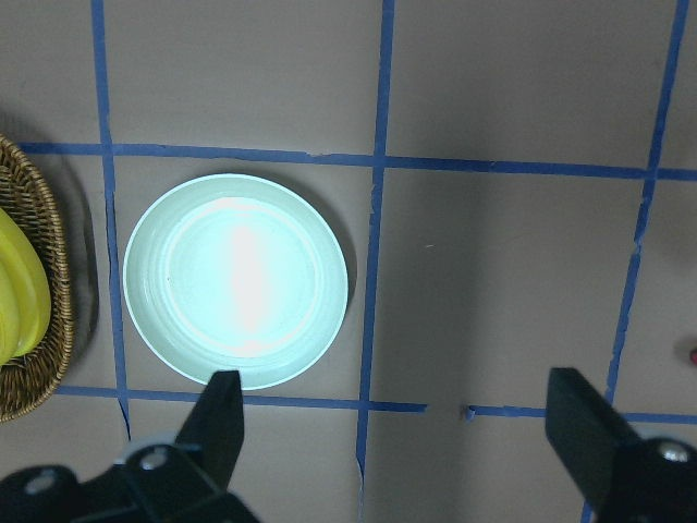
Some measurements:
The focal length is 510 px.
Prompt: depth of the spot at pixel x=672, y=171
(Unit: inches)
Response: approx. 17.5 inches

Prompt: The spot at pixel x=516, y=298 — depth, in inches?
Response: approx. 18.6 inches

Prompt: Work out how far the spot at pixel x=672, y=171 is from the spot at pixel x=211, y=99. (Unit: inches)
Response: approx. 15.9 inches

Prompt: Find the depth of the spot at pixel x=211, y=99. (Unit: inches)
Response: approx. 17.0 inches

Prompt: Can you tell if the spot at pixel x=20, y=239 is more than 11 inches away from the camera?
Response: yes

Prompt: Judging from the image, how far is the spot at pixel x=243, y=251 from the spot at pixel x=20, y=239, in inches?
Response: approx. 7.3 inches

